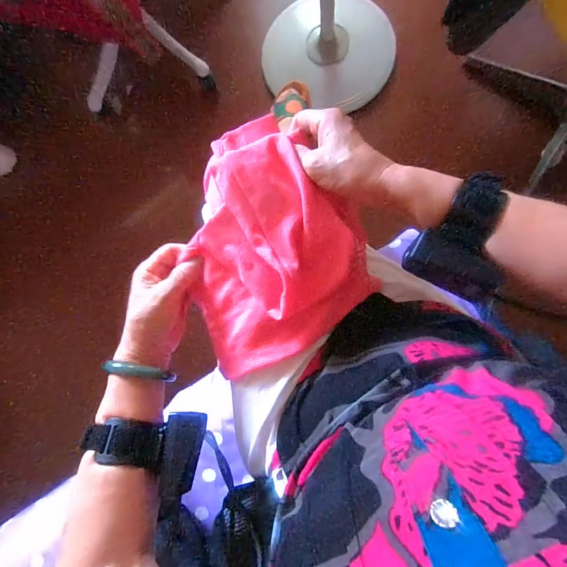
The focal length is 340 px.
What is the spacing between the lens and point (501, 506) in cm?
15.5

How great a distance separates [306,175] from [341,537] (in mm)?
273

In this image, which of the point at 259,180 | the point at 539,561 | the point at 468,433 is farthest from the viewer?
the point at 259,180

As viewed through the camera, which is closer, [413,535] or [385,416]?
[413,535]

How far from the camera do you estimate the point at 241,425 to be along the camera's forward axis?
1.171ft

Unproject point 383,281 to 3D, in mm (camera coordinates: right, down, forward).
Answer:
(116, -2, 391)

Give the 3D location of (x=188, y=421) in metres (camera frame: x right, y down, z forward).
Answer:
(-0.091, 0.133, 0.327)

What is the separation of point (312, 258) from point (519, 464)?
21.6 centimetres

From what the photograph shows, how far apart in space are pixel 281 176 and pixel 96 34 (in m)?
0.77

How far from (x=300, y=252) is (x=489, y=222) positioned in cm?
15.8

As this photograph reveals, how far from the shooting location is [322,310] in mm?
345

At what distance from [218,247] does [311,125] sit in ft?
0.48

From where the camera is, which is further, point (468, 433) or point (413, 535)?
point (468, 433)

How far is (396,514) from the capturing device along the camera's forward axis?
0.18 metres

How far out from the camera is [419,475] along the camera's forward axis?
0.607 feet

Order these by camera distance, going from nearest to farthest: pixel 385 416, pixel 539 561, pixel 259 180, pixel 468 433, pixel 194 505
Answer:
1. pixel 539 561
2. pixel 468 433
3. pixel 385 416
4. pixel 259 180
5. pixel 194 505

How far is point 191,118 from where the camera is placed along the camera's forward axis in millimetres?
1140

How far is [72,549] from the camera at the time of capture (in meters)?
0.26

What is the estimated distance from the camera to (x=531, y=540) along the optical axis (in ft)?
0.45

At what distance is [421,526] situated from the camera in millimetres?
165

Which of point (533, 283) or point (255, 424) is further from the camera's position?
point (255, 424)

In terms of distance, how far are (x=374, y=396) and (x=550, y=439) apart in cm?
12.8

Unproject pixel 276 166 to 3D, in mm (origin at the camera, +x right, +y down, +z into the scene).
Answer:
(-7, -111, 323)
